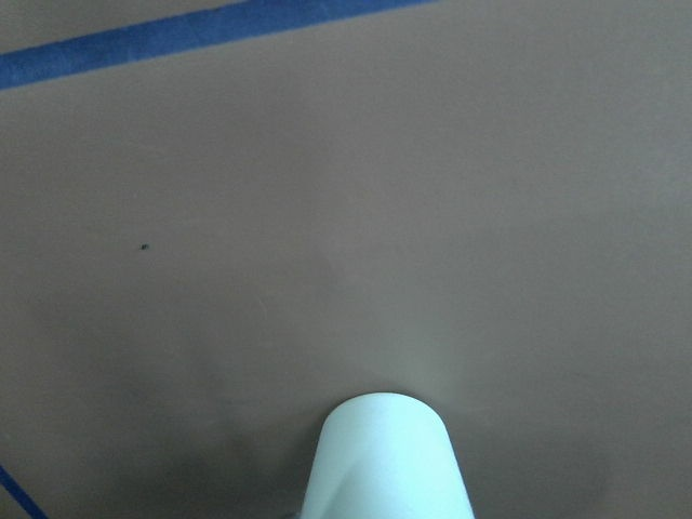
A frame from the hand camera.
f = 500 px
1. How do the point at (x=50, y=474) and the point at (x=433, y=410) compare, which is closer to the camera?
The point at (x=433, y=410).
2. The point at (x=84, y=214) or the point at (x=506, y=398): which one is nearer the camera?
The point at (x=84, y=214).
3. Distance of the point at (x=221, y=470) from camera < 60 cm? Answer yes or no.
Yes.
4. If I'm looking through this camera, how far away is the point at (x=13, y=41)?
14.8 cm.
5. The point at (x=506, y=398) to the point at (x=84, y=214), how far?
18.6 cm.
6. Please determine how far apart the point at (x=13, y=41) and the point at (x=307, y=336) are.
14.0 cm.
